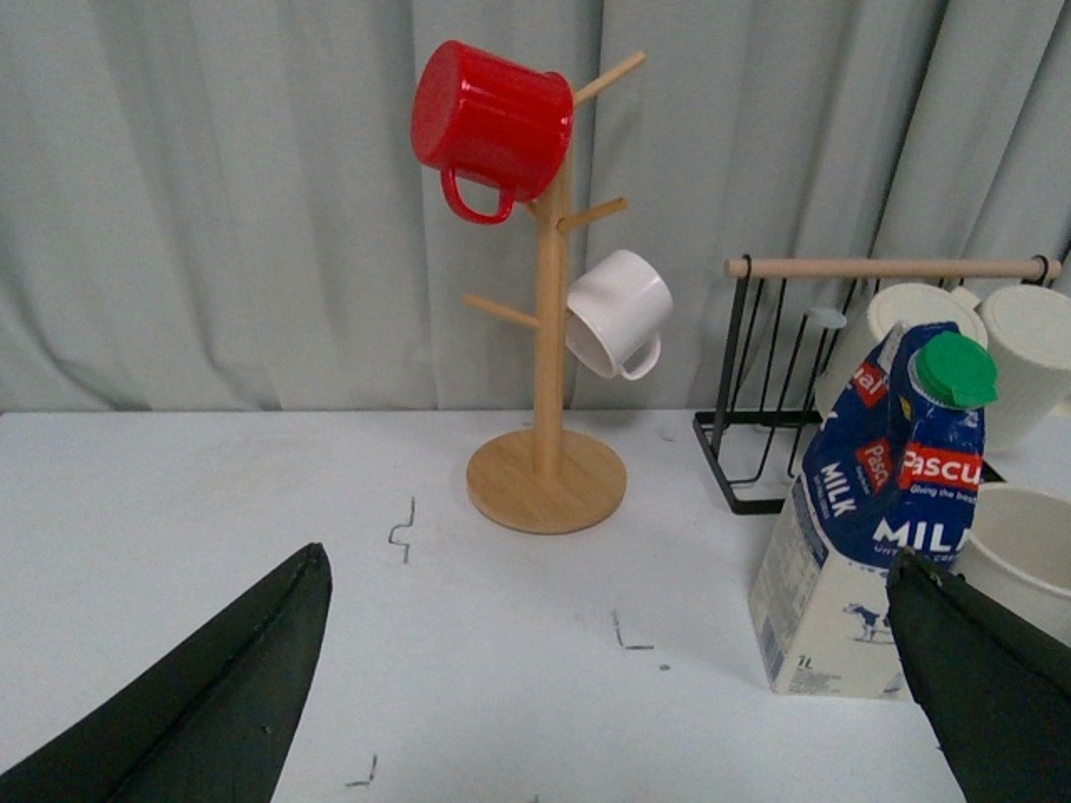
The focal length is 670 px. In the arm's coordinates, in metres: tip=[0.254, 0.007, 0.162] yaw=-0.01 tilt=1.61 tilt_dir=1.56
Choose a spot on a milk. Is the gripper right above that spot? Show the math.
Milk: at (879, 521)
Going straight down, the gripper lands: below the picture
Gap right in the picture ≈ 0.144 m
Gap up in the picture ≈ 0.152 m
Picture right, in the arm's axes = (cos(yaw), sin(yaw)) = (cos(-0.01), sin(-0.01)) = (1.000, -0.010)
Picture up, in the arm's axes = (-sin(yaw), cos(yaw)) = (0.010, 1.000)
Move = gap right * picture right + gap up * picture up = 0.144 * (1.000, -0.010) + 0.152 * (0.010, 1.000) = (0.146, 0.151) m
New position = tip + move = (0.254, 0.007) + (0.146, 0.151) = (0.400, 0.158) m
Length of the move = sqrt(0.146^2 + 0.151^2) = 0.210 m
Lined up (within 0.02 m)? 0.210 >= 0.02, so no
